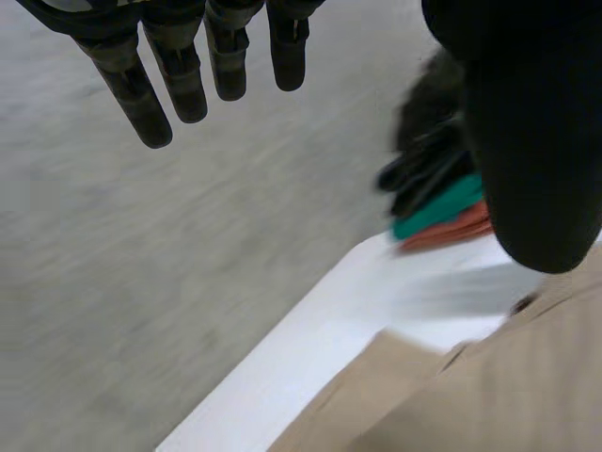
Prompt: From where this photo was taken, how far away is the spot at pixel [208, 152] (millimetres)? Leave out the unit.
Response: 771

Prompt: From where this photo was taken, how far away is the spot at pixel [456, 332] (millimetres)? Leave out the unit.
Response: 369

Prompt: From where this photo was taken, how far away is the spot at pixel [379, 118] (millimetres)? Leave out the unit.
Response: 1133

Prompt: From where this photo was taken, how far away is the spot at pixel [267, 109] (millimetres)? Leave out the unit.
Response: 891

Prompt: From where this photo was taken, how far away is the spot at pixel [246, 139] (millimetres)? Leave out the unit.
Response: 835

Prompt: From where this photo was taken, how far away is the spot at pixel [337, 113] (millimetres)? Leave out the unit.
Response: 1028

